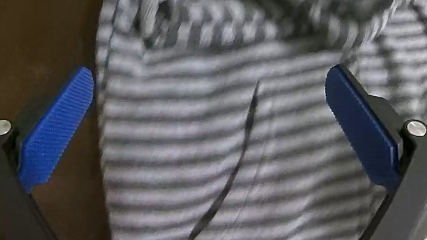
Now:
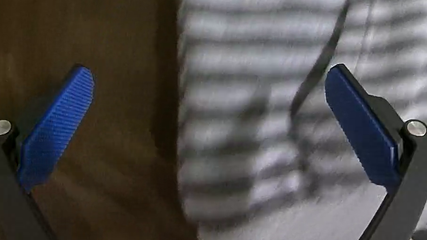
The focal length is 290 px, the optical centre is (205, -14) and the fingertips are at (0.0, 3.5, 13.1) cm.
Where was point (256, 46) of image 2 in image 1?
[157, 207]
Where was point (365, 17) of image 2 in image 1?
[253, 176]
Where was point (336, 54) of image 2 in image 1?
[221, 206]
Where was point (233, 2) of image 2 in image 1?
[138, 179]
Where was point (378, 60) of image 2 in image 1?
[259, 209]
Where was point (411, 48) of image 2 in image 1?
[292, 199]
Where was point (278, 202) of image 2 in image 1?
out of view
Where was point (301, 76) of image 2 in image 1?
[195, 220]
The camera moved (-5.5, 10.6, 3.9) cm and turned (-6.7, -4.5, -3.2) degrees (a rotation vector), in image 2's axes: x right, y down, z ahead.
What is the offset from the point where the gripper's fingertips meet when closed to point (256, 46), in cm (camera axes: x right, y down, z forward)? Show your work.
Same point in image 1: (157, 207)
Lens distortion: too large to triangulate
Estimated depth: about 14.1 cm
Right of the camera = (x - centre x) * depth / focal length = (256 - 205) * 14.1 / 290 = 2.5 cm
Down from the camera = (y - centre y) * depth / focal length = (46 - (-14)) * 14.1 / 290 = 2.9 cm
From the fingertips = (right, down, depth) - fingertips = (2.5, 2.9, 14.1) - (0.0, 3.5, 13.1) = (2.5, -0.6, 1.0) cm
Is that point where the fingertips would close? maybe
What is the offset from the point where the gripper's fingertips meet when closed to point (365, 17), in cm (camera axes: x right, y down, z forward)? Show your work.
Same point in image 1: (253, 176)
Lens distortion: too large to triangulate
Estimated depth: about 15.7 cm
Right of the camera: about 9.8 cm
Down from the camera: about 1.9 cm
From the fingertips = (right, down, depth) - fingertips = (9.8, 1.9, 15.7) - (0.0, 3.5, 13.1) = (9.8, -1.6, 2.6) cm
Is that point where the fingertips would close? no
